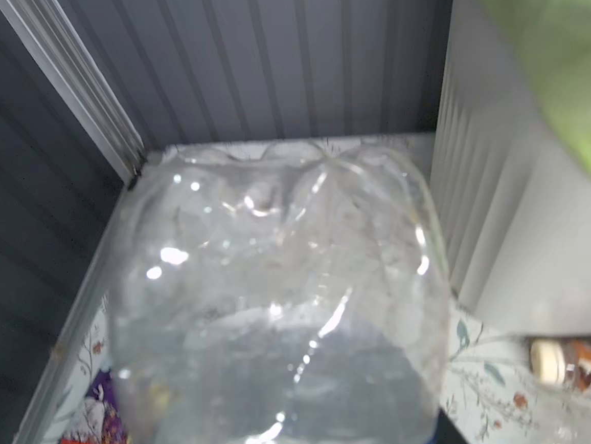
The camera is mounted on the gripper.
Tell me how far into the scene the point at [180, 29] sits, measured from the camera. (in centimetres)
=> 44.3 cm
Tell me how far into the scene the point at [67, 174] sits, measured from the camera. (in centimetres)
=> 49.2 cm
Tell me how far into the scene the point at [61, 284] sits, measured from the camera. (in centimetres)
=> 47.8 cm
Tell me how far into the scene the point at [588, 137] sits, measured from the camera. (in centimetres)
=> 14.5 cm
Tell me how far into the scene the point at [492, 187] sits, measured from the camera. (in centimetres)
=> 22.4 cm
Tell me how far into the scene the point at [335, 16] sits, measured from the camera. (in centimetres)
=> 41.9 cm
